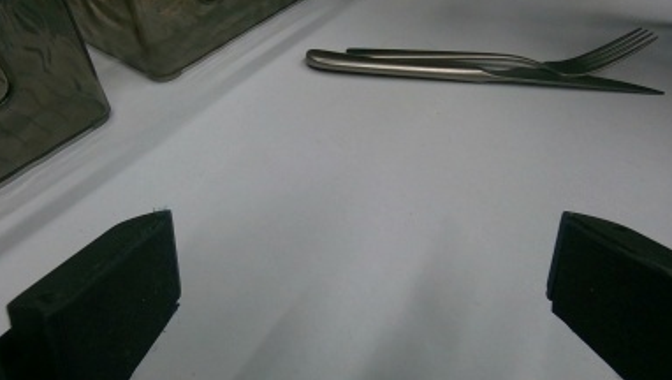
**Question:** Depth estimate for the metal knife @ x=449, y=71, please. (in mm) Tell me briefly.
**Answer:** The estimated depth of the metal knife @ x=449, y=71 from the camera is 236mm.

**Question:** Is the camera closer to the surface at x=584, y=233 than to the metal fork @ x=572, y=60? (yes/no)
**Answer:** yes

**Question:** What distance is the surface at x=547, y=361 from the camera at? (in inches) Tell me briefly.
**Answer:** Along the camera's viewing axis, the surface at x=547, y=361 is 5.4in out.

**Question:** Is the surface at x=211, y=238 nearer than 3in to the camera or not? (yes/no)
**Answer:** no

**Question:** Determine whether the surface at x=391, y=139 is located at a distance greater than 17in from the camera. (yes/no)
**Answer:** no

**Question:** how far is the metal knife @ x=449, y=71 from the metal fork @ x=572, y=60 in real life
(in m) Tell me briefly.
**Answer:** The actual distance between the metal fork @ x=572, y=60 and the metal knife @ x=449, y=71 is close to 0.092m.

